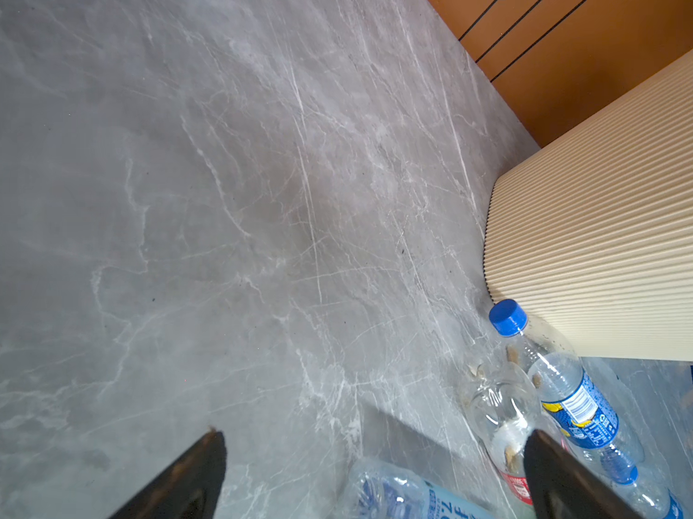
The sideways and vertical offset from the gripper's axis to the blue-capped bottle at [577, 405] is 19.8 centimeters to the right and 15.6 centimeters down.
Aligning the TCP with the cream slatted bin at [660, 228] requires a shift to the right.
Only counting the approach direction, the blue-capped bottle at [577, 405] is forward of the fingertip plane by 15.2 centimeters.
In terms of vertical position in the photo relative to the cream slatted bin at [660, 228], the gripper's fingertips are further down.
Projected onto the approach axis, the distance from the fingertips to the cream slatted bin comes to 14.9 centimeters.
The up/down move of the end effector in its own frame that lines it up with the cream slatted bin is 1.4 centimeters up.
